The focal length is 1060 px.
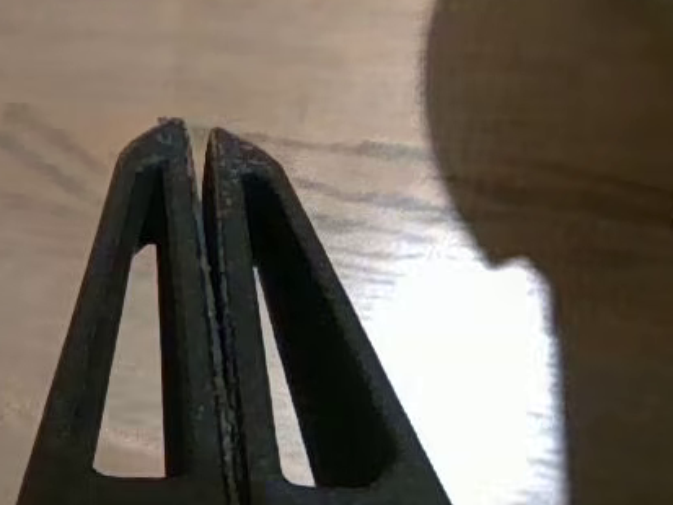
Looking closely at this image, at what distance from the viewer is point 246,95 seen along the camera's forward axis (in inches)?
33.52

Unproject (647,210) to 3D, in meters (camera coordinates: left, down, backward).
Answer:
(-0.225, -0.033, -0.855)

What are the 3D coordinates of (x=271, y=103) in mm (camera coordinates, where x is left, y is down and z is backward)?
(54, -120, -851)

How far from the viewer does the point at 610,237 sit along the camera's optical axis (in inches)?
33.37

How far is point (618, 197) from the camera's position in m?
0.86

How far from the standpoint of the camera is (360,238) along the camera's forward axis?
2.730 feet

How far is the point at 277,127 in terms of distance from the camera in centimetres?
84.0

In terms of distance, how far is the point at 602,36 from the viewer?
0.89 metres

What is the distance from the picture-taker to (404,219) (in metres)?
0.84

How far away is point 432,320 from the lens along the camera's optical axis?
822mm

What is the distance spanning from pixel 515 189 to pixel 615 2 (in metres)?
0.18

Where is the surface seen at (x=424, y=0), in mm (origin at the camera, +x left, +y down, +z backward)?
(-68, -205, -883)

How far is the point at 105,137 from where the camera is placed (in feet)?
2.75

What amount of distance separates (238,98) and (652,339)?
1.160 feet
